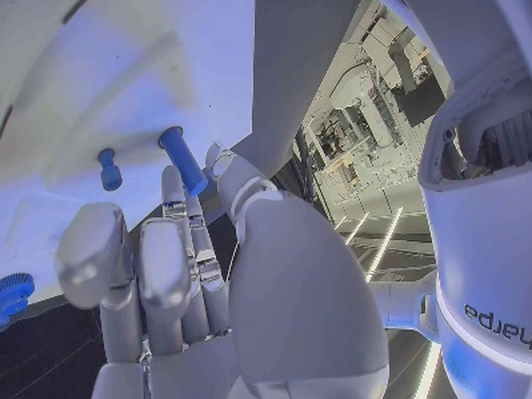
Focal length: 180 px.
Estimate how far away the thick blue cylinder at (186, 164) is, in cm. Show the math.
Actual size: about 4.5 cm
Edges: (167, 131), (201, 189)
Size in pixels = sqrt((201 - 167)^2 + (189 - 131)^2) = 67 px
Distance from the camera = focal length * actual size / size in pixels = 180 * 4.5 / 67 = 12.1 cm
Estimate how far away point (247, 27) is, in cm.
9.0
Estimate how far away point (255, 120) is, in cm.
21.3
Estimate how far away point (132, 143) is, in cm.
10.8
